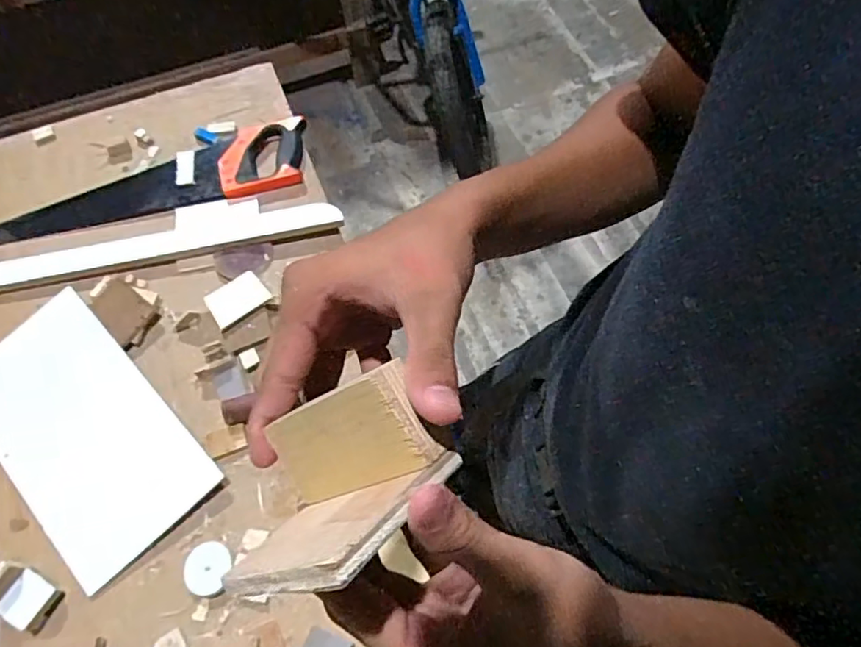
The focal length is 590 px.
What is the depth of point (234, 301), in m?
0.800
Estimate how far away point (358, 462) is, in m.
0.214
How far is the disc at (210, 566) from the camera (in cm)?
66.2
